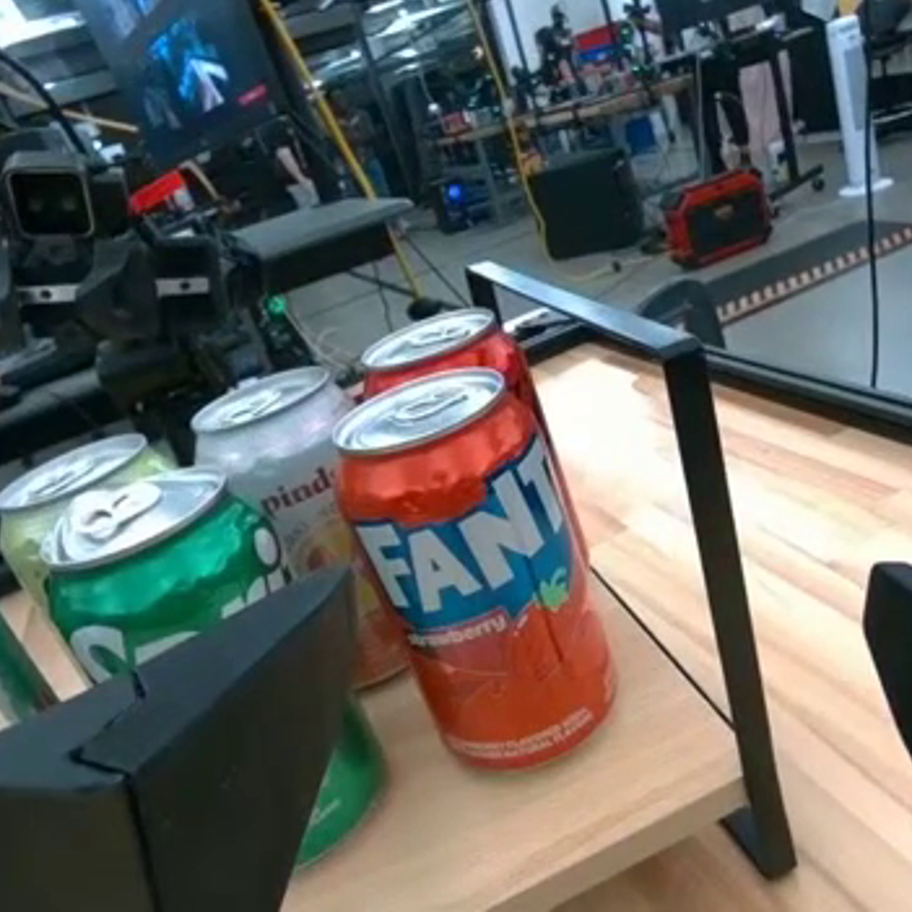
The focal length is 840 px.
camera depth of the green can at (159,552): 8.7 inches
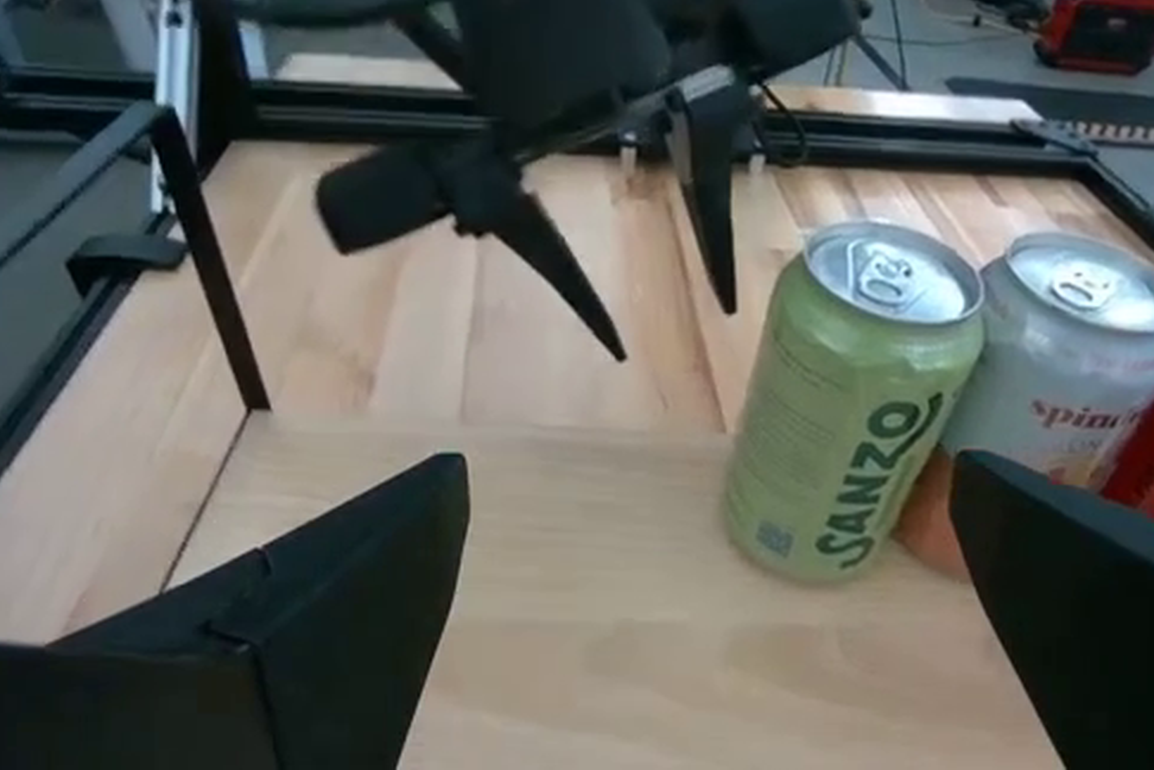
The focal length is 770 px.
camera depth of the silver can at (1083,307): 9.2 inches
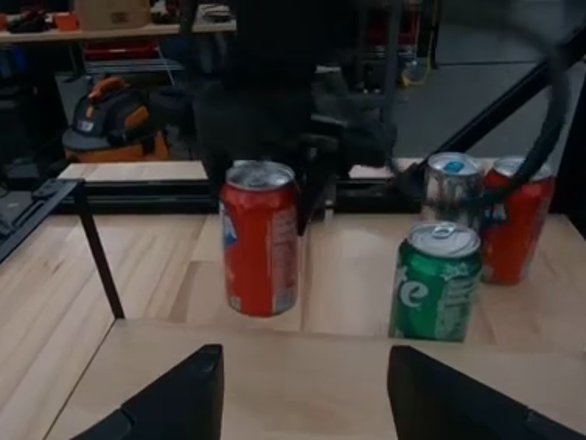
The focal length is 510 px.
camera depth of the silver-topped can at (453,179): 18.7 inches
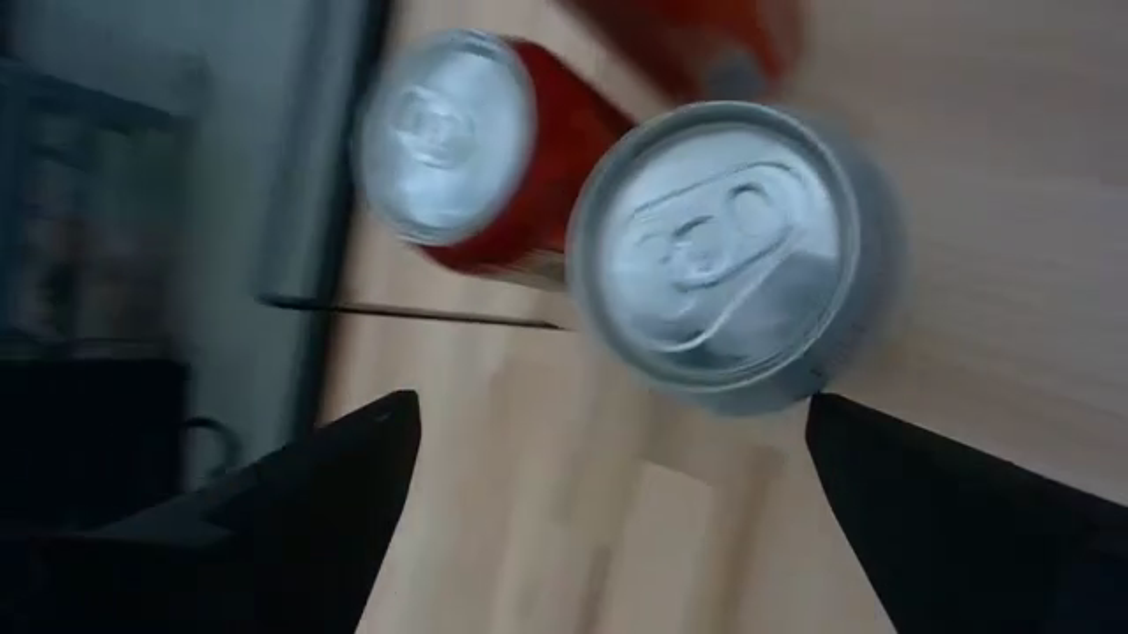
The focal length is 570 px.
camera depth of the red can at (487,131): 4.7 inches
